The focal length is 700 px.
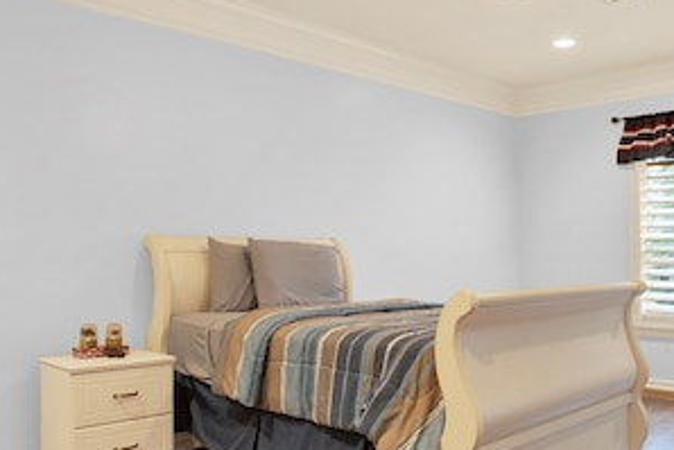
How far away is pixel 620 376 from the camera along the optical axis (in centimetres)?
297

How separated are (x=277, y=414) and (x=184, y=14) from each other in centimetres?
232

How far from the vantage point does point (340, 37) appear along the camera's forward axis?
481cm

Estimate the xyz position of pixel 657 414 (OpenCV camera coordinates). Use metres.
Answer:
(2.15, 1.28, 4.55)

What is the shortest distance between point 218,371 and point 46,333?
2.90 feet

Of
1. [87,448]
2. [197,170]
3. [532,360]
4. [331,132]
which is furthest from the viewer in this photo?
[331,132]

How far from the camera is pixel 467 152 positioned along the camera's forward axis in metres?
5.90

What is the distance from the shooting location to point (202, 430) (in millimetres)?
3571

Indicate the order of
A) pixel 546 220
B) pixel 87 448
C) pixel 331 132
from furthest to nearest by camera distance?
pixel 546 220 → pixel 331 132 → pixel 87 448

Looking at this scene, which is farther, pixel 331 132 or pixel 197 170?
pixel 331 132

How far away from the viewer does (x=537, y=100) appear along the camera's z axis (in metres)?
6.25

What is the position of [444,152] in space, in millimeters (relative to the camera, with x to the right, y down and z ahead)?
(881, -581, 5693)

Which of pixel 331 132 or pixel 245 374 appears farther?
pixel 331 132

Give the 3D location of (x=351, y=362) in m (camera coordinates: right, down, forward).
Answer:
(0.06, 0.53, 2.66)

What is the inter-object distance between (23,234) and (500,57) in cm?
359

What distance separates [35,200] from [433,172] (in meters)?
3.09

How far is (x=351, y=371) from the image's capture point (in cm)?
264

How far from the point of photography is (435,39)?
491 cm

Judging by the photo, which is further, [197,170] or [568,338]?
[197,170]

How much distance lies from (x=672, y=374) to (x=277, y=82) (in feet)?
12.2

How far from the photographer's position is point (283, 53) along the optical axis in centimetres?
458

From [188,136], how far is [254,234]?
710 millimetres

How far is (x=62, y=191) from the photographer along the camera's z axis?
3.55 meters
